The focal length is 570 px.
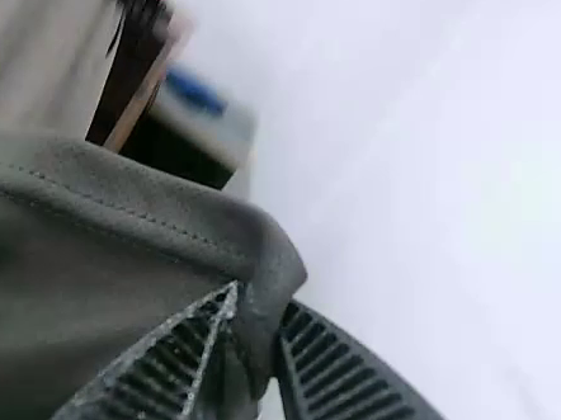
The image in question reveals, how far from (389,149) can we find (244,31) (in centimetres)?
42.7

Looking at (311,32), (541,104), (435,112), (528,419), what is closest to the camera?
(528,419)

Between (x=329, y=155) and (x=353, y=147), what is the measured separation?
0.05m

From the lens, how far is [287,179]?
3.929 ft

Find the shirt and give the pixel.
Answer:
[83,260]

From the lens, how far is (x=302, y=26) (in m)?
1.19

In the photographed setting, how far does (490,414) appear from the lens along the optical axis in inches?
25.95

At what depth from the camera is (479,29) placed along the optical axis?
1.01m

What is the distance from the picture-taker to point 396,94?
3.643 ft

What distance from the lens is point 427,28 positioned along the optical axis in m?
1.09

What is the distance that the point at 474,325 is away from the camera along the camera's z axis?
28.83 inches

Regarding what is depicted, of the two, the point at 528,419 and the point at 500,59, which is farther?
the point at 500,59

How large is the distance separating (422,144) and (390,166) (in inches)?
2.69

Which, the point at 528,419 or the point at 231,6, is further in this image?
the point at 231,6

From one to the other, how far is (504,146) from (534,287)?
0.778 ft

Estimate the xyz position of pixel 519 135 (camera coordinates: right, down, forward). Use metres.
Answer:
(0.347, -0.109, 0.834)

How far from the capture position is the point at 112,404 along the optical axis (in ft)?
0.31

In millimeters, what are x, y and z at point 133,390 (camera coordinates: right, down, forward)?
(-25, 30, 97)
